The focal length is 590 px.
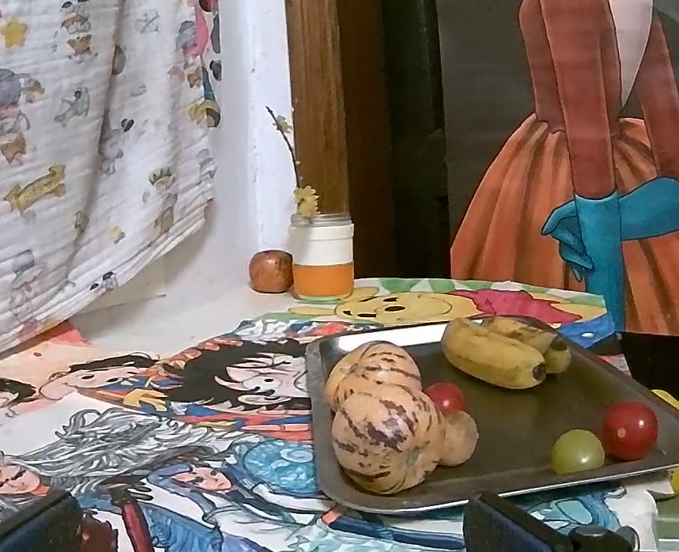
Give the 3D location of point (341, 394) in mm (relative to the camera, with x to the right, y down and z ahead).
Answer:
(2, 64, 319)

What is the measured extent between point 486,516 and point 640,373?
2.996 feet

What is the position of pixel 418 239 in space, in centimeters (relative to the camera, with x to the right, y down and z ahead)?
(13.6, -6.4, 101.3)

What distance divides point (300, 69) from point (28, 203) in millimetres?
474

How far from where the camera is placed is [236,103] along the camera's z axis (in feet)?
2.672

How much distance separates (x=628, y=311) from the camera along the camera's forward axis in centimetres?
88.0

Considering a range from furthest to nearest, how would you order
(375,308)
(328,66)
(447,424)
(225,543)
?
(328,66)
(375,308)
(447,424)
(225,543)

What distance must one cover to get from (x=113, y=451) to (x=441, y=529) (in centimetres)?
18.2

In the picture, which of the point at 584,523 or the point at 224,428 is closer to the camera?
the point at 584,523

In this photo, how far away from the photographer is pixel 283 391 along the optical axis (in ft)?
1.336

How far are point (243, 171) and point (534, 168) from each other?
457 mm

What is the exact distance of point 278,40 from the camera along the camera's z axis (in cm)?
82.3

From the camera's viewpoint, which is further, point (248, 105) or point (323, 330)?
point (248, 105)

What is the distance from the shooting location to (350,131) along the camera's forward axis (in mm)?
831

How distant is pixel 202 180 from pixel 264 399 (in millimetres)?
385

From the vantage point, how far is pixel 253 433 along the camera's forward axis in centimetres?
33.0

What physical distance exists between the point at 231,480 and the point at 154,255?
0.407 meters

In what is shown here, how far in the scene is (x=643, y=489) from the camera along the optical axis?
9.33 inches

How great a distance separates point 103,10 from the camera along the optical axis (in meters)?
0.526

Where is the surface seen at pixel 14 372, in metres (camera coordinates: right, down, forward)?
(-0.273, 0.076, 0.442)

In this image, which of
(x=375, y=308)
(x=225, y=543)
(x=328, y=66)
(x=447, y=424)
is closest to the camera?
(x=225, y=543)

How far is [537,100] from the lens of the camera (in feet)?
2.933

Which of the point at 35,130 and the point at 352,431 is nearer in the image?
the point at 352,431
